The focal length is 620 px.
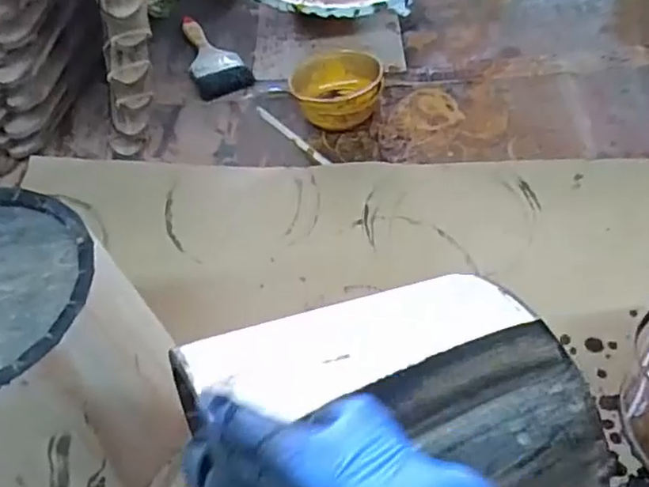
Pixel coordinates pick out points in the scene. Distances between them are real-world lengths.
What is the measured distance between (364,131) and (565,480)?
530 mm

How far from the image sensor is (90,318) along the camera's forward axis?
1.378 ft

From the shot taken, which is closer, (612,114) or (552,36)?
(612,114)

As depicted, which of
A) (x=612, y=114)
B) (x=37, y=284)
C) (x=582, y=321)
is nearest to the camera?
(x=37, y=284)

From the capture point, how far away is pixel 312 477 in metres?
0.215

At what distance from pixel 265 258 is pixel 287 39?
1.284ft

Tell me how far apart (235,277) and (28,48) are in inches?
13.79

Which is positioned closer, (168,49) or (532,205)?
(532,205)

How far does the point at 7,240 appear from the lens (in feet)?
1.476

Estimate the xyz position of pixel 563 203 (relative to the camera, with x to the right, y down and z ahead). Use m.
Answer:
(0.267, -0.045, 0.691)

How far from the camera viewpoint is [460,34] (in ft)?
2.968

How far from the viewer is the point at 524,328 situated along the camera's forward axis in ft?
1.190

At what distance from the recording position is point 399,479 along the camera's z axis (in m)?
0.217

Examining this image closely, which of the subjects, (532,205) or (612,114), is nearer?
(532,205)

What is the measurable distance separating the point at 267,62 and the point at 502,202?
0.392 metres

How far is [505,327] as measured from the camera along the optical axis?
1.180ft

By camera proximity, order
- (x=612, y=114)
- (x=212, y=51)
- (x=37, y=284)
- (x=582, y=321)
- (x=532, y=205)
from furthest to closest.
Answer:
(x=212, y=51)
(x=612, y=114)
(x=532, y=205)
(x=582, y=321)
(x=37, y=284)

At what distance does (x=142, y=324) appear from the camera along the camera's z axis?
49.7cm

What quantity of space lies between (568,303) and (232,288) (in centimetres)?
34.4

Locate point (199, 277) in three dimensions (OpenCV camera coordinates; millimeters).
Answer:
(-132, 36, 657)

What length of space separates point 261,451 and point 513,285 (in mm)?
463

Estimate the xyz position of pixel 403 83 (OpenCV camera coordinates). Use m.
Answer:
(0.106, -0.216, 0.834)

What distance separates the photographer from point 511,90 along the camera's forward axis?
2.658 ft
